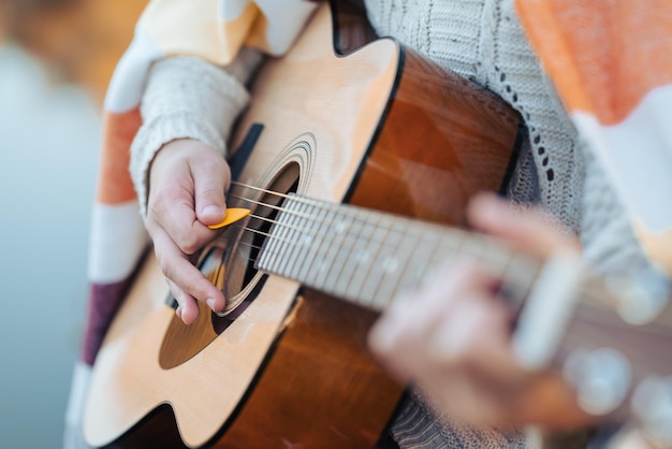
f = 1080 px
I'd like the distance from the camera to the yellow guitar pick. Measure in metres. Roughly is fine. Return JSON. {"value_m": 0.66}
